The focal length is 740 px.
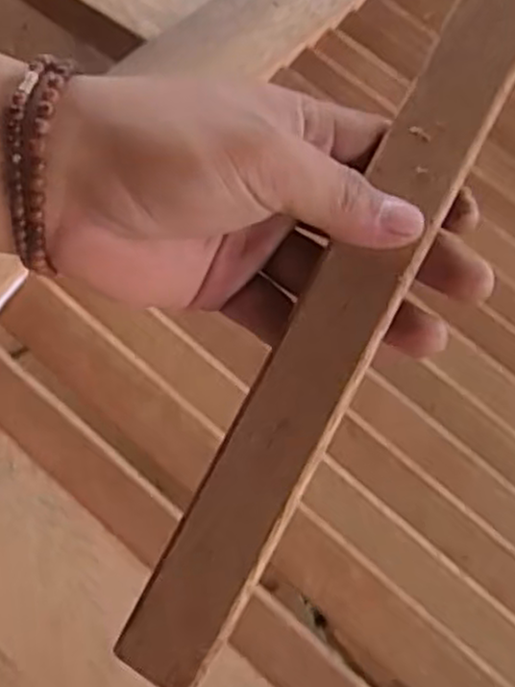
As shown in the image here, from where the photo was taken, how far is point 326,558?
1.119 ft

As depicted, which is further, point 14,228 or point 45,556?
point 45,556

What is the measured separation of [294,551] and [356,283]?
14.9cm

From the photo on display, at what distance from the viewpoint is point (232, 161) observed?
210mm

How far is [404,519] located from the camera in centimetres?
35.3

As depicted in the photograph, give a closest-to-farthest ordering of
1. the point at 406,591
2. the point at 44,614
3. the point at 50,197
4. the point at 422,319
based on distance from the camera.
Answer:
1. the point at 50,197
2. the point at 422,319
3. the point at 44,614
4. the point at 406,591

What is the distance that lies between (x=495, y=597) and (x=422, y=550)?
0.129ft

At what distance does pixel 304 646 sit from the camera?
32.2 cm

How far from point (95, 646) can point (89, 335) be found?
0.447 feet

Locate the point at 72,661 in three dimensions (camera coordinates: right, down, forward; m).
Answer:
(-0.071, 0.122, 0.293)

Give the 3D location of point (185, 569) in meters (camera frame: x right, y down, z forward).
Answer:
(-0.023, 0.072, 0.242)

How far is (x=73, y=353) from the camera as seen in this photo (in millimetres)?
355

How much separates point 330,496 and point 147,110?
8.06 inches

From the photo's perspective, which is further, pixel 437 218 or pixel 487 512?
pixel 487 512

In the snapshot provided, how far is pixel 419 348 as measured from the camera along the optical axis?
0.808 ft

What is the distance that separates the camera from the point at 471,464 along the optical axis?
37.1 centimetres

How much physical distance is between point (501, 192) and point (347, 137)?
217mm

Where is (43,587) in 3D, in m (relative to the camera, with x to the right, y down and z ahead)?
(-0.085, 0.097, 0.302)

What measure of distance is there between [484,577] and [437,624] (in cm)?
3.3

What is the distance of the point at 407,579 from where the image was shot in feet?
1.124

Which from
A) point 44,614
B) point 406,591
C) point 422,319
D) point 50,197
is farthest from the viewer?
point 406,591

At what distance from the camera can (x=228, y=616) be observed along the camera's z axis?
0.782ft

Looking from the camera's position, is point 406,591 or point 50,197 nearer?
point 50,197
